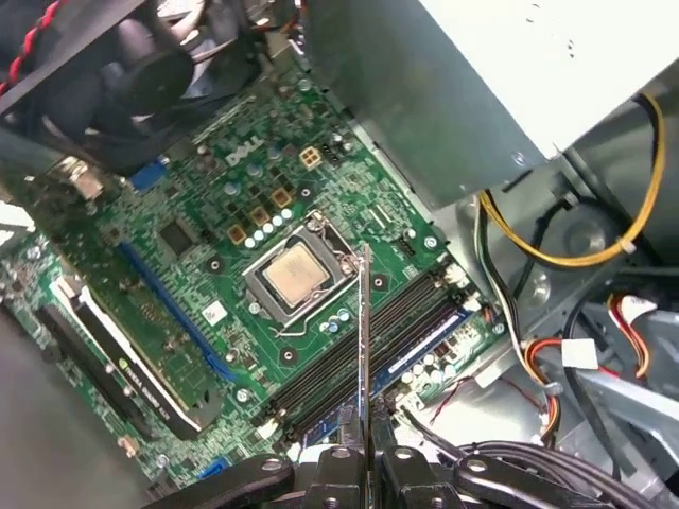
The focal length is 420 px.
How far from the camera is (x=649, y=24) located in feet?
0.446

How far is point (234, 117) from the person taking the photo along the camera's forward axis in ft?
0.897

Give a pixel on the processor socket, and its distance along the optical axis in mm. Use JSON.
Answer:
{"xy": [292, 274], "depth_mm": 267}

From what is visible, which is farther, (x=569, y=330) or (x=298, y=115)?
(x=298, y=115)

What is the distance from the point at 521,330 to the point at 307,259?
0.510 feet

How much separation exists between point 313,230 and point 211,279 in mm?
73

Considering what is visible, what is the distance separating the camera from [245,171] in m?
0.273

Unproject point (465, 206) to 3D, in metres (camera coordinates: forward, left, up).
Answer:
(0.287, -0.087, 0.037)

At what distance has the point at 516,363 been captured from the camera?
0.288m

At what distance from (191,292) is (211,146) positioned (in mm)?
95

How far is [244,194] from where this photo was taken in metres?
0.273

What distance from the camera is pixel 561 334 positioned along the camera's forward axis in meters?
0.283

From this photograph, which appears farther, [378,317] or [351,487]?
[378,317]

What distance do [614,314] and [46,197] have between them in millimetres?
312

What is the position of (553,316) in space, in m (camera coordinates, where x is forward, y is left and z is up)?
(0.284, -0.146, -0.038)

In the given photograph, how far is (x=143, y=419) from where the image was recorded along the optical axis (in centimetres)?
26.4

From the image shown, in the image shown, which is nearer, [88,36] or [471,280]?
[88,36]

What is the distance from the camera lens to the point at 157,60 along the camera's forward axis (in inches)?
6.34
